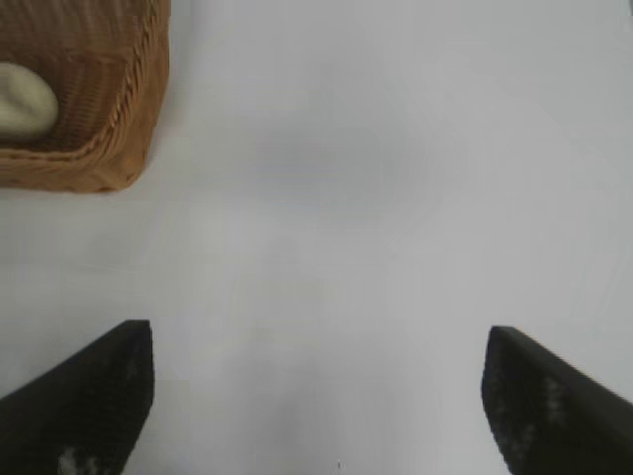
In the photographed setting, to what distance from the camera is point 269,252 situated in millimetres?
371

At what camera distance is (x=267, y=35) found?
448 millimetres

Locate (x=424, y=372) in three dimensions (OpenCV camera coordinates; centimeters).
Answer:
(7.1, 9.8, 34.4)

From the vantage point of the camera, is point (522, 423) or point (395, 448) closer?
point (522, 423)

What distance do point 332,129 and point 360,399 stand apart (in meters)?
0.212

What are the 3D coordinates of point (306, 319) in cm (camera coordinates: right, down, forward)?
(-1.1, 6.4, 35.6)

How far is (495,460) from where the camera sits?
0.326 m

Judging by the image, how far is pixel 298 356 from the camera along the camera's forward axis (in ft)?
1.137

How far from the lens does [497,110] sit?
428mm

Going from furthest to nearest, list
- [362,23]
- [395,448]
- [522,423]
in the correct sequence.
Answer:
[362,23], [395,448], [522,423]

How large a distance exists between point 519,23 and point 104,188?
0.393 meters

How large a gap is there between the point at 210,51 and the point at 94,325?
0.809 ft

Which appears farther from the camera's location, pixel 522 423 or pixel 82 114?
pixel 82 114

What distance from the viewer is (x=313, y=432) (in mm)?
329

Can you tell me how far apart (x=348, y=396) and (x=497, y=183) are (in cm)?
20.3

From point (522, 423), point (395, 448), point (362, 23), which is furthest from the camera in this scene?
point (362, 23)

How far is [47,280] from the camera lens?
1.196ft

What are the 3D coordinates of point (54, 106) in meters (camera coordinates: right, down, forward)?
(-0.212, -0.098, 0.400)

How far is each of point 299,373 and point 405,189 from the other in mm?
161

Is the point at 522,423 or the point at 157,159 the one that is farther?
the point at 157,159

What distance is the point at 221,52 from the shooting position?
0.438m

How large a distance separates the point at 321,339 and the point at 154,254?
138mm

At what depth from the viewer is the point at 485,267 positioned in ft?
1.228
